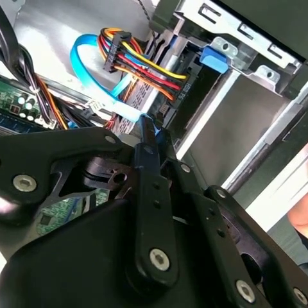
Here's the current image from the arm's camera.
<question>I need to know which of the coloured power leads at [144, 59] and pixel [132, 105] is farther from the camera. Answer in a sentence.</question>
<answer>That would be pixel [132, 105].</answer>
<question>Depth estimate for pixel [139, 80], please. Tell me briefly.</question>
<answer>About 9.0 inches from the camera.</answer>
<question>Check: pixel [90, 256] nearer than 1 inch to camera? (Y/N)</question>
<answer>N.</answer>
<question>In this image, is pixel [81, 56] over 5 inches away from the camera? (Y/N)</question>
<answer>Y.</answer>
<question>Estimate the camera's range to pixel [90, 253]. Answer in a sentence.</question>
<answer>The depth is 2.5 inches.</answer>
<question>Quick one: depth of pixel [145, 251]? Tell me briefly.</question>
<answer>Roughly 2.5 inches from the viewpoint.</answer>
